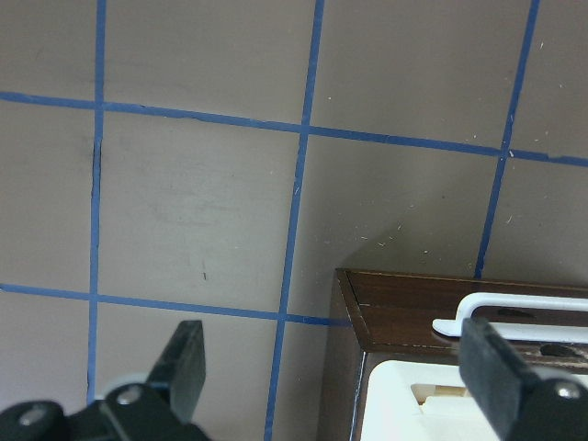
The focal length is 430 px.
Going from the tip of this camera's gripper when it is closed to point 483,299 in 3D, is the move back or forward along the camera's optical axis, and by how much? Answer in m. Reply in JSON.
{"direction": "forward", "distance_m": 0.206}

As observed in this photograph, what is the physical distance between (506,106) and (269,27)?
11.37 inches

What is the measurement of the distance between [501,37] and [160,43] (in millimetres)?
386

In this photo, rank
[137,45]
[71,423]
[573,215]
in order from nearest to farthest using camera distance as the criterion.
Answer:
[71,423] → [137,45] → [573,215]

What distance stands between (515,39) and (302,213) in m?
0.316

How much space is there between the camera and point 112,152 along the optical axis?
0.503 m

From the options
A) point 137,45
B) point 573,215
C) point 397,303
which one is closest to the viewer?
point 397,303

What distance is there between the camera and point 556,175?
519mm

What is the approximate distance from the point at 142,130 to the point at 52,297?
24.1cm

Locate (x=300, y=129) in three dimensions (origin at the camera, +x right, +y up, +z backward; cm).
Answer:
(0.0, 10.6, -50.2)

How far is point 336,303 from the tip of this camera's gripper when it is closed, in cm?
32.6

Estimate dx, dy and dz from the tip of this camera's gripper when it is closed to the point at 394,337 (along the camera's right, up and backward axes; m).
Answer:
(0.066, -0.059, -0.196)

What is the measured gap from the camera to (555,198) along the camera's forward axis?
0.525m

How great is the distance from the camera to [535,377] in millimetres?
107

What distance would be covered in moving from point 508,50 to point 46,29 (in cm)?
52.2

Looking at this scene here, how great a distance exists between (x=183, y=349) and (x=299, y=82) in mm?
419

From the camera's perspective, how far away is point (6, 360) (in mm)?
550

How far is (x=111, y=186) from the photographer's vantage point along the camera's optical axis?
0.510m

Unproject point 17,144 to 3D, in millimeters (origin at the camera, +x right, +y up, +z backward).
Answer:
(-330, 88, -499)

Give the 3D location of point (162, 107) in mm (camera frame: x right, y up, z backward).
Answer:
(-160, 129, -494)

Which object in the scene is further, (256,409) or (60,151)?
(256,409)

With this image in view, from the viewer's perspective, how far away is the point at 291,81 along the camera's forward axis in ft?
1.613

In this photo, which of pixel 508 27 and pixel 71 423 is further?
pixel 508 27

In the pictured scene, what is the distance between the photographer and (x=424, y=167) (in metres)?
0.514

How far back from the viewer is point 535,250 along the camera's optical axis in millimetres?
537

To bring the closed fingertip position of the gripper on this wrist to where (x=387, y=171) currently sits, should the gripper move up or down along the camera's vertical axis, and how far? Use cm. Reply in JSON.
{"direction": "up", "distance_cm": 9.7}
